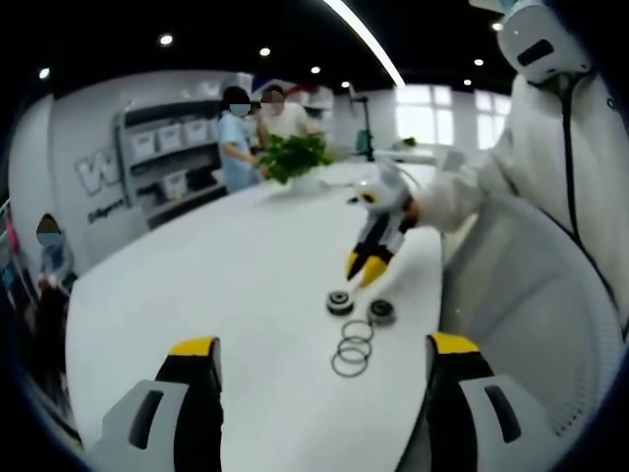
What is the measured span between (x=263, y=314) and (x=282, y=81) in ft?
13.88

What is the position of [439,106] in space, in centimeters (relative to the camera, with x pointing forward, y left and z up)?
(342.5, -271.8, 305.6)

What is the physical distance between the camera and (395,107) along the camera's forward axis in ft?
13.04

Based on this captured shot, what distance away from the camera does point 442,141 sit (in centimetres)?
373.8

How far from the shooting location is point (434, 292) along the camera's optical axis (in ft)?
1.02

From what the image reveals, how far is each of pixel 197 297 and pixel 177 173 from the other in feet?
7.09

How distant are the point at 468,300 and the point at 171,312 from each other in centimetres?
53.1

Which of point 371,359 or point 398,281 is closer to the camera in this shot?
point 371,359

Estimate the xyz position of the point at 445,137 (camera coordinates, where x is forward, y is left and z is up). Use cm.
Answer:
(365.5, -283.4, 235.1)

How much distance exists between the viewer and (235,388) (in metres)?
0.20

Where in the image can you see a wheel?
[339,304]

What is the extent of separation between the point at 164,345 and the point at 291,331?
8.86 inches

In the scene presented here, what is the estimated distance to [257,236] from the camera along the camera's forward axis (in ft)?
1.96

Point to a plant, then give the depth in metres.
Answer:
(295,155), 0.840 metres

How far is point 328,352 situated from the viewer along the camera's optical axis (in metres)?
0.24

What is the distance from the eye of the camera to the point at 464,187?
30.5cm

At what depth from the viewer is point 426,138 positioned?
3.92 m

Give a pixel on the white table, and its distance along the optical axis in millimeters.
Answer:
[197, 285], 396 millimeters

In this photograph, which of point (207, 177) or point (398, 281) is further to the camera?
point (207, 177)

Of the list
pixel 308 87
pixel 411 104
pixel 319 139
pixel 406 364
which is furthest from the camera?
pixel 411 104
